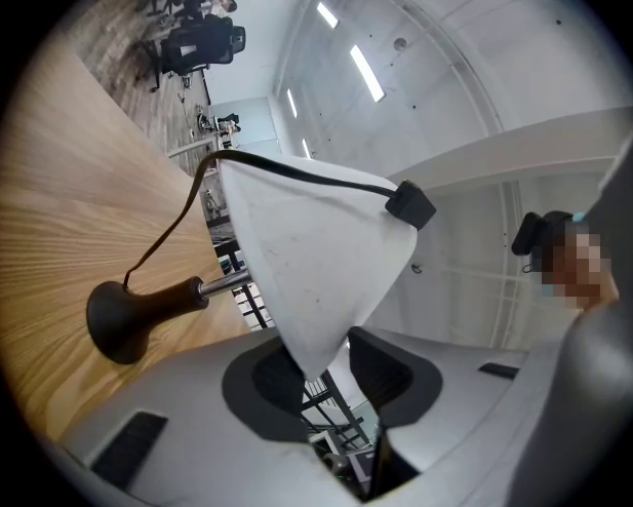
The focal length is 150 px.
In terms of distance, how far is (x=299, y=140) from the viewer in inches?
208.39

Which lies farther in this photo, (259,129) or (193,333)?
(259,129)

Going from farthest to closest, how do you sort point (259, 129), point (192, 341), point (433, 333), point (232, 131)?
point (259, 129) → point (232, 131) → point (433, 333) → point (192, 341)

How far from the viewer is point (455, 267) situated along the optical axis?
82.12 inches

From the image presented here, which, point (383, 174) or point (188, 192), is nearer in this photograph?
point (188, 192)

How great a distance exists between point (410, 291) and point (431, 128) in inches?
129.36

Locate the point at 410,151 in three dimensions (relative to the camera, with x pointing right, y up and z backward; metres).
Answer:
(1.737, 1.890, -2.284)

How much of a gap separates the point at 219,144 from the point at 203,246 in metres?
1.470

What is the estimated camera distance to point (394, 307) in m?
3.902

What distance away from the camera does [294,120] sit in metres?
4.994

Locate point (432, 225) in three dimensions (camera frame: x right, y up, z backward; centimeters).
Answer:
(200.1, 48.8, -228.3)

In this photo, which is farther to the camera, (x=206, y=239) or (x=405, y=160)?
(x=405, y=160)

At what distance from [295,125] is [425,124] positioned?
5.159 meters

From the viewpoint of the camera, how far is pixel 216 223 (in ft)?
2.289

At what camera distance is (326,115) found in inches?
149.19

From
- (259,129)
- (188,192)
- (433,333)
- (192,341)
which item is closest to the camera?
(192,341)

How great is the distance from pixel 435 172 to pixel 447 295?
259.1 cm

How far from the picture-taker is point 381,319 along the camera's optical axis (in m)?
4.640

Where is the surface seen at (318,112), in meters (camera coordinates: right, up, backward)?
(0.052, 4.611, -4.012)

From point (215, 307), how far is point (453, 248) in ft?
9.916

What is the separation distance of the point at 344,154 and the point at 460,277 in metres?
4.065

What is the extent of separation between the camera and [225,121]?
342.5 centimetres

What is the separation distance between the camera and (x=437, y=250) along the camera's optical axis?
2.334 m
